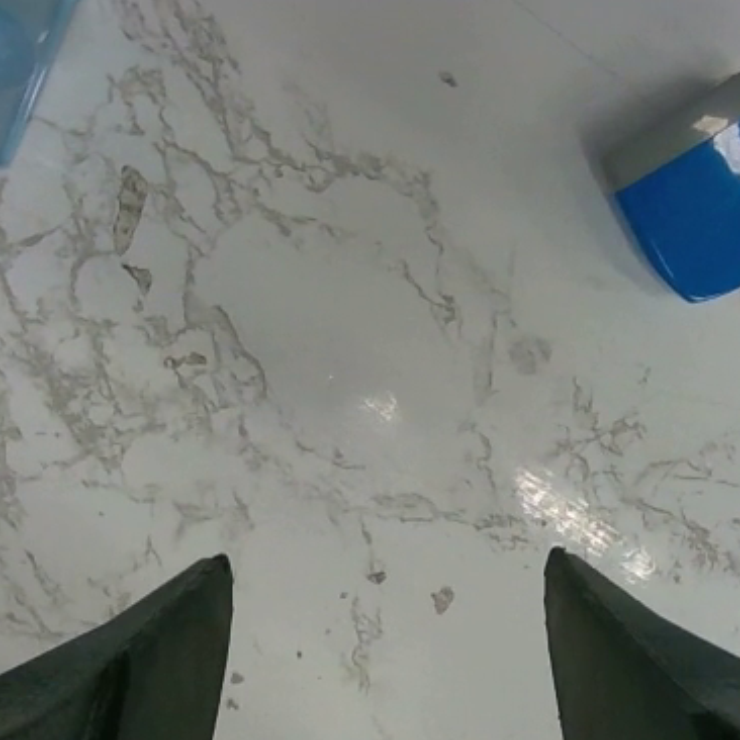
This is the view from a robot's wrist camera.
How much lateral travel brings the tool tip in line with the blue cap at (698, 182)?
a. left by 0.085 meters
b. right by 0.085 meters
b.
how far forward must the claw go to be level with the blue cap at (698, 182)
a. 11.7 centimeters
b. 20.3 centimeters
a.
